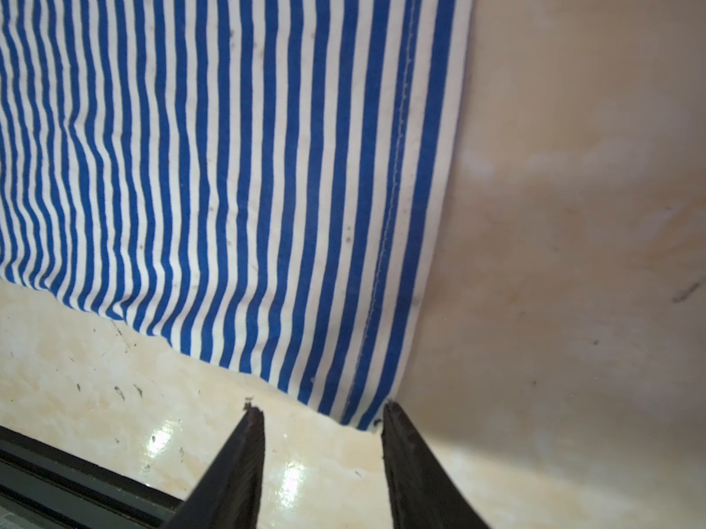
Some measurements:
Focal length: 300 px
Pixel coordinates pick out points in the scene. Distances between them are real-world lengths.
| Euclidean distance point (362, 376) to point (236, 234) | 70 mm |
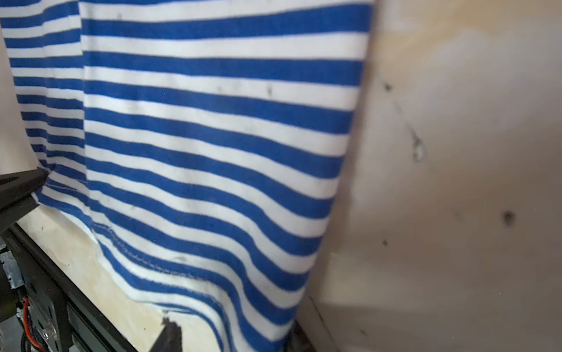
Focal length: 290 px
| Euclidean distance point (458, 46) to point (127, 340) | 210 mm |
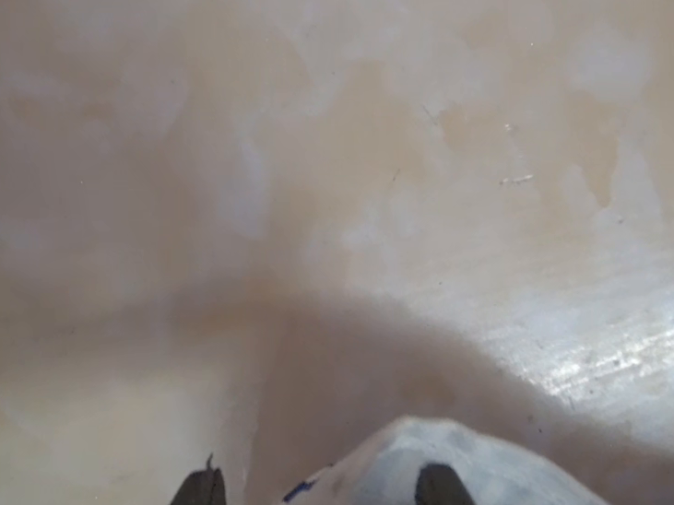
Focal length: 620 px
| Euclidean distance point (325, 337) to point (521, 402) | 46 mm |
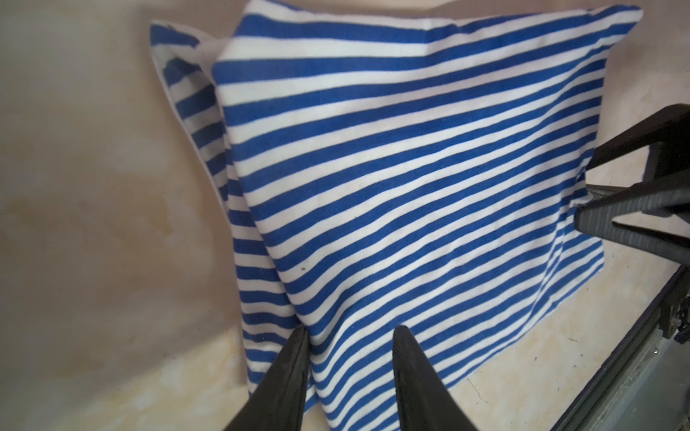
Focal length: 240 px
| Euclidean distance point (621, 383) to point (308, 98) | 529 mm |
